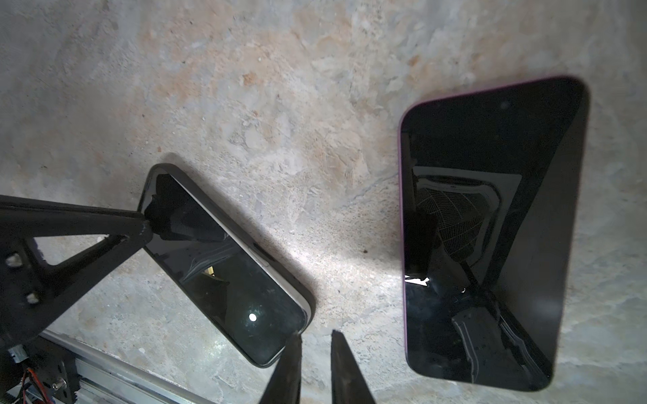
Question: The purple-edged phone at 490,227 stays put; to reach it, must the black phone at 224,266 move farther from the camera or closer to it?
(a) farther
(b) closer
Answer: b

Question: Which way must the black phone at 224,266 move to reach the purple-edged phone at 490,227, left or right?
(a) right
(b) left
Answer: a

